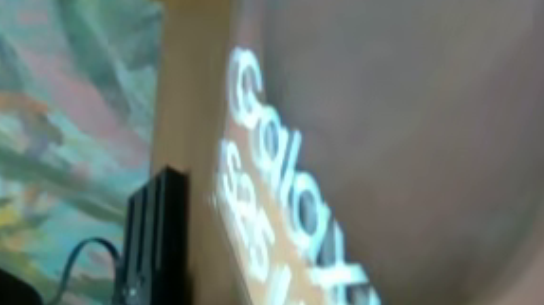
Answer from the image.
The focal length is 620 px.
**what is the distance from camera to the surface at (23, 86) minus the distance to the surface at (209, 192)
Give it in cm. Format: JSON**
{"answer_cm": 43.8}

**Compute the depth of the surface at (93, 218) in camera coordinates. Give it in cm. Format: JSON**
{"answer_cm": 118.9}

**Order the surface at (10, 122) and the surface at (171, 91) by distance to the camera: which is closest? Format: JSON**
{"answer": "surface at (171, 91)"}

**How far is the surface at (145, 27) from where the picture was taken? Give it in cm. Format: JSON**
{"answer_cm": 86.9}

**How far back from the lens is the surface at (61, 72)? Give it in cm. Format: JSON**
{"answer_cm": 91.5}

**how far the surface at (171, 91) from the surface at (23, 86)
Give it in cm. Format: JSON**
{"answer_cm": 40.8}

